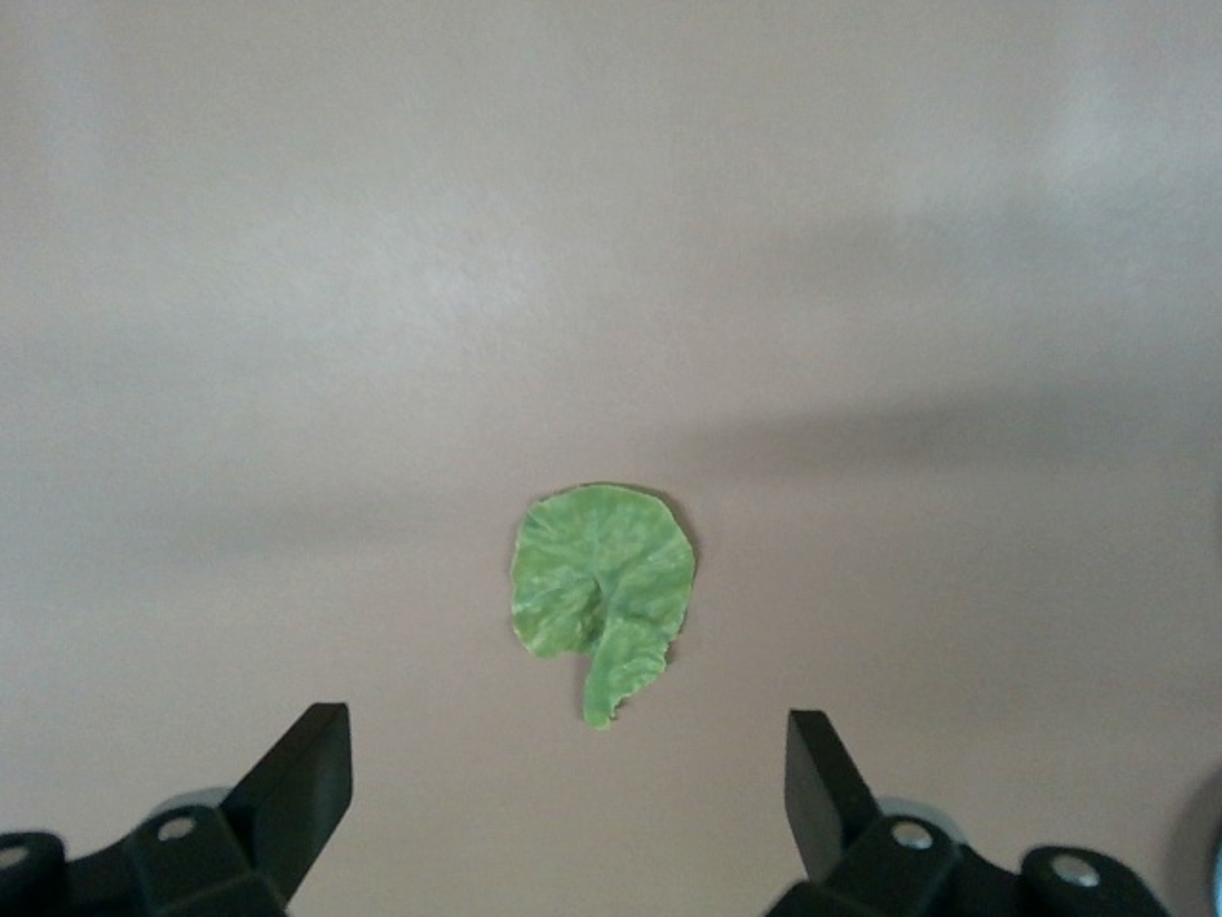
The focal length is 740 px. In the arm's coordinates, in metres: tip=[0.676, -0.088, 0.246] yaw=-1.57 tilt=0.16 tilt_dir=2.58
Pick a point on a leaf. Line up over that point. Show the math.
Leaf: pixel (604, 558)
Spot straight below the gripper: (635, 480)
Offset right in the picture ≈ -0.018 m
Offset up in the picture ≈ -0.044 m
Picture right, in the arm's axes = (cos(yaw), sin(yaw)) = (cos(-1.57), sin(-1.57)) = (0.001, -1.000)
Picture up, in the arm's axes = (-sin(yaw), cos(yaw)) = (1.000, 0.001)
Move = offset right × picture right + offset up × picture up = -0.018 × (0.001, -1.000) + (-0.044) × (1.000, 0.001) = (-0.044, 0.018) m
Target = tip + move = (0.676, -0.088) + (-0.044, 0.018) = (0.632, -0.070) m
Length of the move = √((-0.044)² + 0.018²) = 0.048 m
Lined up before the move (within 0.02 m)? 0.048 ≥ 0.02, so no
